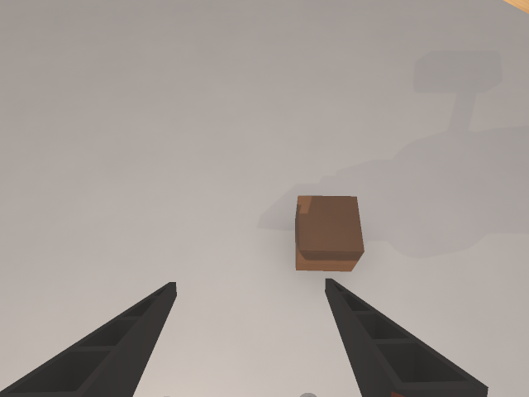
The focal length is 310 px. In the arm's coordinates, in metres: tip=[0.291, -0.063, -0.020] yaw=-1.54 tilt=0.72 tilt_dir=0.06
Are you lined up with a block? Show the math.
Block: at (327, 233)
Spot straight below the gripper: (257, 313)
Offset right in the picture ≈ 0.052 m
Offset up in the picture ≈ 0.043 m
Picture right, in the arm's axes = (cos(yaw), sin(yaw)) = (cos(-1.54), sin(-1.54)) = (0.031, -1.000)
Picture up, in the arm's axes = (-sin(yaw), cos(yaw)) = (1.000, 0.031)
Move = offset right × picture right + offset up × picture up = 0.052 × (0.031, -1.000) + 0.043 × (1.000, 0.031) = (0.045, -0.051) m
New position = tip + move = (0.291, -0.063) + (0.045, -0.051) = (0.336, -0.114) m
Distance to move = √(0.045² + (-0.051)²) = 0.068 m
Lined up (within 0.02 m)? 0.068 ≥ 0.02, so no
